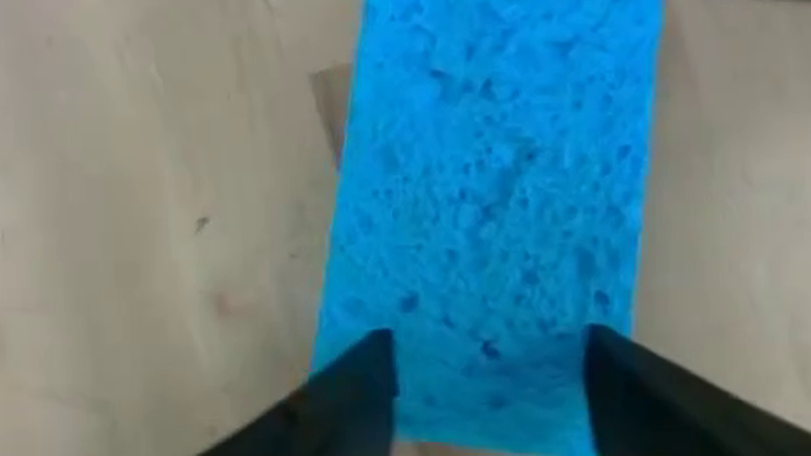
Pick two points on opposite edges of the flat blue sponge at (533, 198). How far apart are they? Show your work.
Actual size ≈ 6.3 cm
Endpoints: (338, 174), (644, 213)
Size in the image = √((644 − 338)² + (213 − 174)²) = 308 px
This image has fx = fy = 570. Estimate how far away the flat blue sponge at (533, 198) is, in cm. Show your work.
Distance = focal length × actual size ÷ size in the image = 570 × 6.3 ÷ 308 = 11.7 cm
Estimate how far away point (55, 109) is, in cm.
14.4
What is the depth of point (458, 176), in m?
0.116
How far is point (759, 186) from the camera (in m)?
0.138
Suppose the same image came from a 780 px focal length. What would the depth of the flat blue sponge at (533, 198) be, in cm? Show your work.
Distance = focal length × actual size ÷ size in the image = 780 × 6.3 ÷ 308 = 16.0 cm
